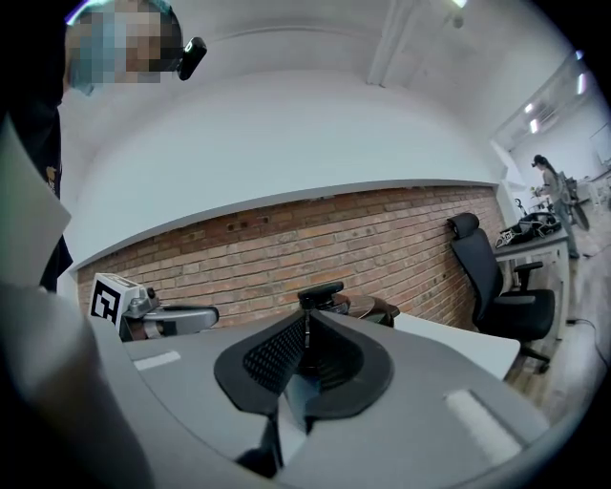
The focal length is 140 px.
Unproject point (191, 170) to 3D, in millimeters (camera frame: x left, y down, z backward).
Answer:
(632, -387, -611)

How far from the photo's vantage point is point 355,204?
2.607 feet

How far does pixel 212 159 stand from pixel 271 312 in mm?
855

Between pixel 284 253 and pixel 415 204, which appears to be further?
pixel 415 204

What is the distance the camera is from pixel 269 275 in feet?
2.21

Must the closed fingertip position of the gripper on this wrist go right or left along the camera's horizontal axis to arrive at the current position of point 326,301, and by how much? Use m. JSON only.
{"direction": "right", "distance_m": 0.044}

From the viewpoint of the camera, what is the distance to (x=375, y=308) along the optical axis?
22.2cm

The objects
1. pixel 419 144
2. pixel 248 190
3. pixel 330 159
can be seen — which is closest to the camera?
pixel 248 190

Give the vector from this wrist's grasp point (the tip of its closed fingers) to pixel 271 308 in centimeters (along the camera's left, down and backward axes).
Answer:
(16.5, 26.0, -53.1)

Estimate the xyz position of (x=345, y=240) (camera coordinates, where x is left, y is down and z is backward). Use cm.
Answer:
(-19.4, -0.9, -74.2)

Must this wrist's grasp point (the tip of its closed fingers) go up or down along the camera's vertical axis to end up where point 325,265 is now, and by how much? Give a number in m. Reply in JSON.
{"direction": "down", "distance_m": 0.066}

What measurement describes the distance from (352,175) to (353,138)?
308 mm

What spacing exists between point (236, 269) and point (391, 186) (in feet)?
3.27

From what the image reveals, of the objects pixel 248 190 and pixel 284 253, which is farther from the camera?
pixel 284 253

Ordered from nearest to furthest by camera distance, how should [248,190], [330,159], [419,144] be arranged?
[248,190] → [330,159] → [419,144]

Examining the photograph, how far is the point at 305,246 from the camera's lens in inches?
28.26

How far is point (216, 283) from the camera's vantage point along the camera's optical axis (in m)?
0.64

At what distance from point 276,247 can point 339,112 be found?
102.6 cm

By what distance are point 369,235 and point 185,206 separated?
96.4cm

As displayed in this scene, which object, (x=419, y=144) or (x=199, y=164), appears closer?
(x=199, y=164)

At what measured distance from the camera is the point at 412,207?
0.83m

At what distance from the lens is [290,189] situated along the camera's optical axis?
63.1cm

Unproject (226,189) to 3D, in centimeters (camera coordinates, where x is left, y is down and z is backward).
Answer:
(38.2, -24.6, -60.6)

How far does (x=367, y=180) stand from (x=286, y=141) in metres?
0.48

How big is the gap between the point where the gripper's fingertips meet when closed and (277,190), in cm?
60.6

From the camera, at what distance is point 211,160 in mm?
632

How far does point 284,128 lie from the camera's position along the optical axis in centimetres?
72.1
